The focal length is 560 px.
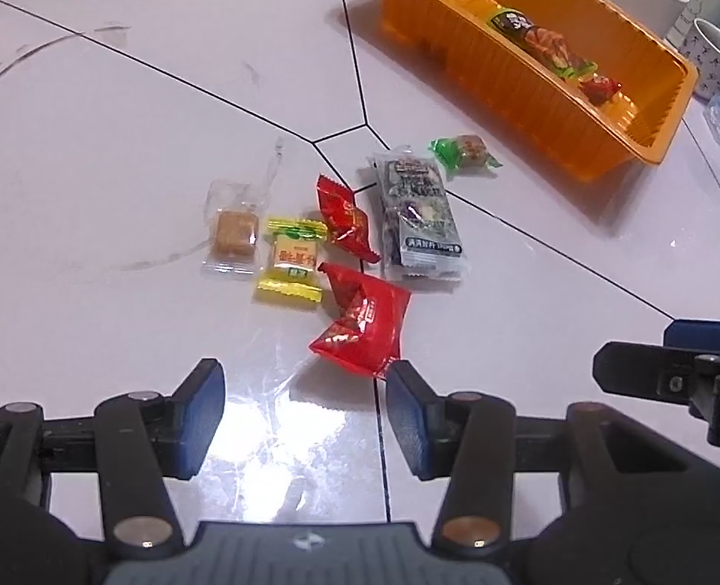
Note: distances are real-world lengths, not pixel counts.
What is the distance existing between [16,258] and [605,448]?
0.282 metres

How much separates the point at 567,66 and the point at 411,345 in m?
0.282

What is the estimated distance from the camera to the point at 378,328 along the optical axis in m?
0.255

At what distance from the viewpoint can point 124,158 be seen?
0.303m

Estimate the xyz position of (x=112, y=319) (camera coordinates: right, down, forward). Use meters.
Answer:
(-0.121, 0.015, 0.256)

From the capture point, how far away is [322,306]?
0.291 metres

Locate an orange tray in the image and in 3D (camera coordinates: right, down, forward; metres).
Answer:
(646,151), at (0.192, -0.088, 0.330)

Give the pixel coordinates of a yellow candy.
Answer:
(293,260)

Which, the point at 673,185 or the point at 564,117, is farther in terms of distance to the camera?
the point at 673,185

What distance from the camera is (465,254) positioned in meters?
0.309

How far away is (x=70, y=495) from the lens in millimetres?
211

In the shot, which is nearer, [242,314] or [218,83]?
[242,314]

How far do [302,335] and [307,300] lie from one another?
0.018 metres

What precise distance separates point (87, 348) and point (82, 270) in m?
0.044

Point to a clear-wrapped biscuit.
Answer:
(233, 233)

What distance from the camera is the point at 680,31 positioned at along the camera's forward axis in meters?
0.588

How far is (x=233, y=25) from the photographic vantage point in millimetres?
389

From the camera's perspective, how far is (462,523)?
6.6 centimetres

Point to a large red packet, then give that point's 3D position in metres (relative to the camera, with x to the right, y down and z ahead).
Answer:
(360, 324), at (0.000, 0.014, 0.252)

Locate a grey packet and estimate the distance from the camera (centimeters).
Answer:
(420,218), 30.5 centimeters

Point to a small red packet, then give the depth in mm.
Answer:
(345, 226), 294 mm

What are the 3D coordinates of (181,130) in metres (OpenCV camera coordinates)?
(-0.110, -0.099, 0.324)

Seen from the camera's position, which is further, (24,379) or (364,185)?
(364,185)
